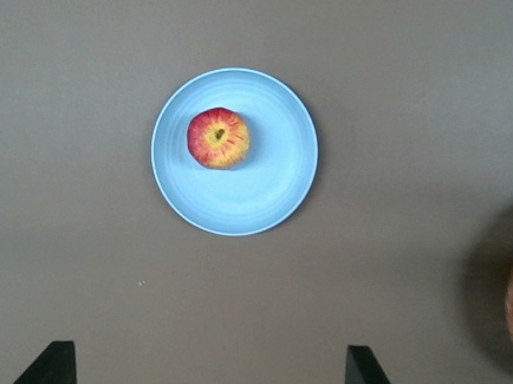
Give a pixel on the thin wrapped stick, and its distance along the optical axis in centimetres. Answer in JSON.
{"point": null, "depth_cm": null}
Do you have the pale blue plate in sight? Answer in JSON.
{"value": true}
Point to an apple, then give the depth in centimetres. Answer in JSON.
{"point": [218, 138], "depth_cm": 50.5}
